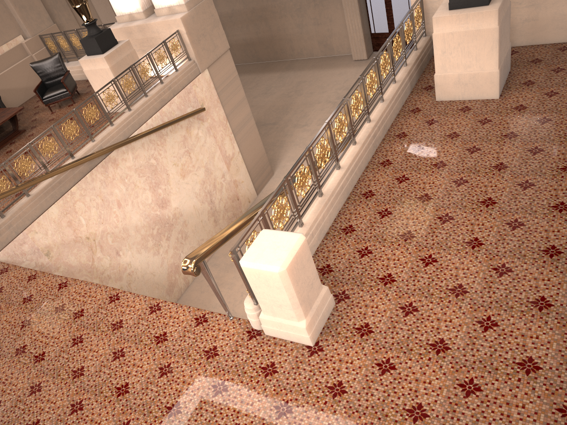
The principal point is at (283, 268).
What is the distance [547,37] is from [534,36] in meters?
0.15

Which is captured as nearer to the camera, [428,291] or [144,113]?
[428,291]

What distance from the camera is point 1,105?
9563 mm

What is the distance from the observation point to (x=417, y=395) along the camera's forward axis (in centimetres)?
322

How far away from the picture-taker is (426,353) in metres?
3.43

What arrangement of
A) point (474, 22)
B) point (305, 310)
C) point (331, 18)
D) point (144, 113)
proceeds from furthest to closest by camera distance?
point (331, 18)
point (144, 113)
point (474, 22)
point (305, 310)

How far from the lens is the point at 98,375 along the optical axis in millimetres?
4178

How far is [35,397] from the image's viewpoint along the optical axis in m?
4.20

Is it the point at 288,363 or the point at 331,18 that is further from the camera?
the point at 331,18

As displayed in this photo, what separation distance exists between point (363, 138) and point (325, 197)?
1.02 metres

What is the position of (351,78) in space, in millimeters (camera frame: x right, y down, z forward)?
(1952, -5416, 13927)

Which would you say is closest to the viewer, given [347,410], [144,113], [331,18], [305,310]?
[347,410]

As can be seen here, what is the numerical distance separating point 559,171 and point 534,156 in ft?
1.08

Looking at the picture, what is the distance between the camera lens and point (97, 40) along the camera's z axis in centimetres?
791

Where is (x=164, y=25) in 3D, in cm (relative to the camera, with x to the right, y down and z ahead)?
(-208, -425, 854)

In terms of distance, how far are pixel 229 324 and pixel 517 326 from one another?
7.32 ft

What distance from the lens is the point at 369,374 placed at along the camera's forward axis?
3437 mm

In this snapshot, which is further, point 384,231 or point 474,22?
point 474,22

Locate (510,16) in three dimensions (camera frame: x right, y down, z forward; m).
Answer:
(2.81, -3.12, 6.03)

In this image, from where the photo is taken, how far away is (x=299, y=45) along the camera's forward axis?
15811 millimetres

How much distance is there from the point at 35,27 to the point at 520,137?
10.6m

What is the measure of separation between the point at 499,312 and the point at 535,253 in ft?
2.17

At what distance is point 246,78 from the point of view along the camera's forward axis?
1626 centimetres
